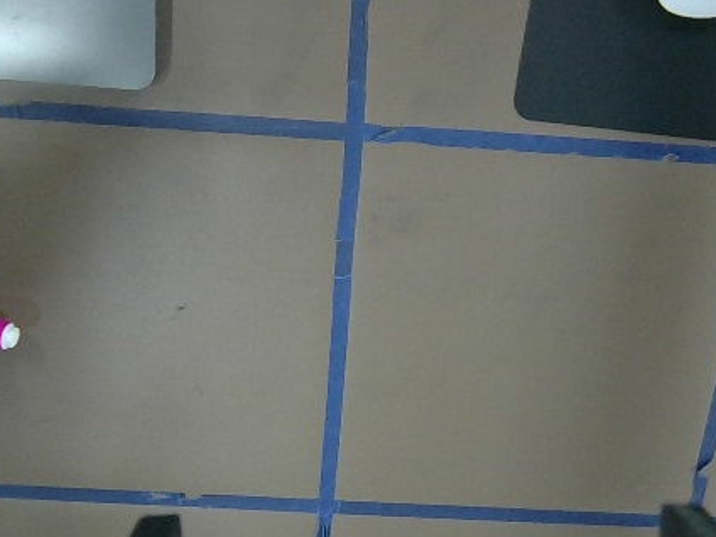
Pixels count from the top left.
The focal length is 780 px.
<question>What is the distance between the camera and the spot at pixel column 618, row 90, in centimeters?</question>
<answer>Estimated at 42.1 cm.</answer>
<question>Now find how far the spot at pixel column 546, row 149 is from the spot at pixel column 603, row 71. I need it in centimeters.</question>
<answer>My estimate is 5.1 cm.</answer>
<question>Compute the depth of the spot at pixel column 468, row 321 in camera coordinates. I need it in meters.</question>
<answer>0.464 m, roughly.</answer>
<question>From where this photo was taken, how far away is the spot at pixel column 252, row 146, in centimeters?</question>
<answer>Depth: 42.7 cm.</answer>
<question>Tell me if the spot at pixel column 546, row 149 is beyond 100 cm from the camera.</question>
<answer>No</answer>
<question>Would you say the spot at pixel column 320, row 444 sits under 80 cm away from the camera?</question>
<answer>Yes</answer>
